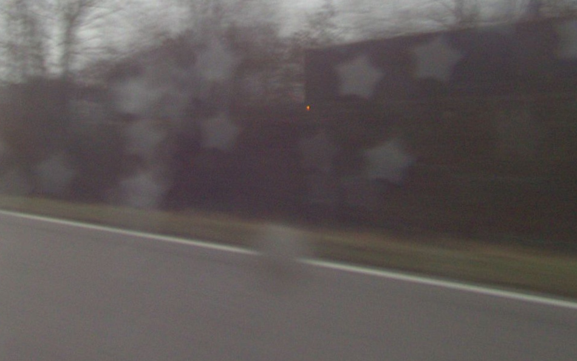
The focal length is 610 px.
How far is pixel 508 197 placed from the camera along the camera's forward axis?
33.5ft

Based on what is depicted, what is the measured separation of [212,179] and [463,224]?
480cm

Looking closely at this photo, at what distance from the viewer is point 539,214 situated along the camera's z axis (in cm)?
986

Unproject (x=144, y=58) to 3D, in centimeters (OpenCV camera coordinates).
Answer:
(-447, -366, 1825)

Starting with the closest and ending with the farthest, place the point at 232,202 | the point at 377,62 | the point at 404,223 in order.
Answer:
1. the point at 404,223
2. the point at 377,62
3. the point at 232,202

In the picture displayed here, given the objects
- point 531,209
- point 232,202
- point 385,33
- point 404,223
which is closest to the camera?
point 531,209

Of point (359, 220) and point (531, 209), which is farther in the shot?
point (359, 220)

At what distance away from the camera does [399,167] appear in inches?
450

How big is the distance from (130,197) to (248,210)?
110 inches

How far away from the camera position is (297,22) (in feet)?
47.0

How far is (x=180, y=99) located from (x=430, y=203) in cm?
633

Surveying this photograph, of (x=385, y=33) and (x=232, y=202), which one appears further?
(x=232, y=202)

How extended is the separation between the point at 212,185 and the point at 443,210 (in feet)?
14.4

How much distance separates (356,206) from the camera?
11.2 meters

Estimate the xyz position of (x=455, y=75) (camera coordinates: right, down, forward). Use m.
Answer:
(2.74, -1.74, 10.70)

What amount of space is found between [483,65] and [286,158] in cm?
375

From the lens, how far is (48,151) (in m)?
16.5

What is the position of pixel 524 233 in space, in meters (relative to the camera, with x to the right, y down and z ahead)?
(3.45, 0.72, 9.97)

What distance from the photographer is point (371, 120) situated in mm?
11196

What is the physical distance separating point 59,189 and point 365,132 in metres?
8.76

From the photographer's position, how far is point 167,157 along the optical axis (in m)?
13.7

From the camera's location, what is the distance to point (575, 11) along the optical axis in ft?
33.8

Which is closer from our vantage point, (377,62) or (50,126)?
(377,62)
